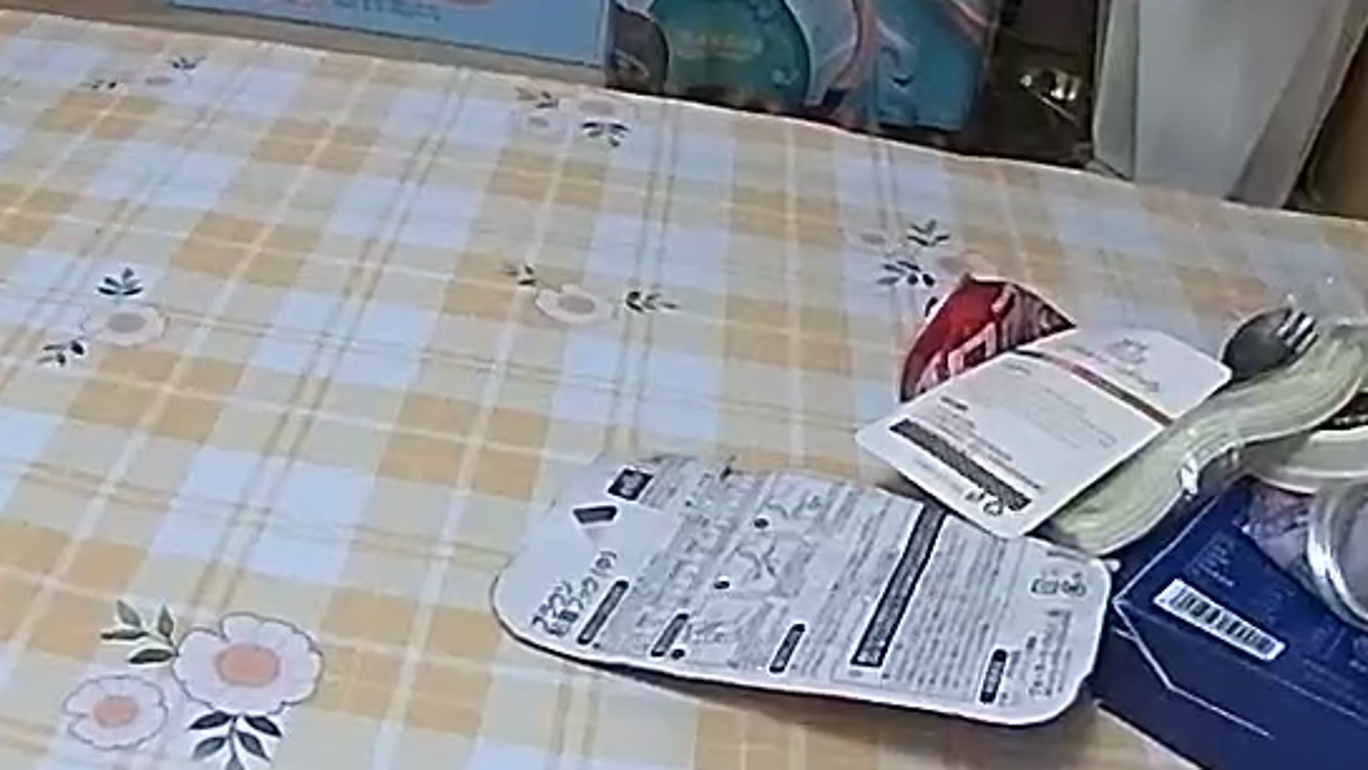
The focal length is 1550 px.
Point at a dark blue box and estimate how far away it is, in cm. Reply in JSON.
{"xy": [1334, 700], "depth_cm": 38.1}
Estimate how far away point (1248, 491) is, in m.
0.463
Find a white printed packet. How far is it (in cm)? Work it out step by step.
Position in the image: (793, 587)
Edges: (518, 546), (1103, 629)
Span in pixels = sqrt((1103 - 518)^2 + (629 - 546)^2) = 591 px
Actual span: about 17.3 cm
Distance from the camera = focal length * actual span / span in pixels = 1550 * 17.3 / 591 = 45.4 cm
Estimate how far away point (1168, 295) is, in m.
0.677
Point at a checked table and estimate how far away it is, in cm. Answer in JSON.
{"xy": [13, 499], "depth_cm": 44.9}
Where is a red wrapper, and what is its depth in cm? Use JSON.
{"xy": [969, 323], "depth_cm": 51.9}
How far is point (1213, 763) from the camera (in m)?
0.411
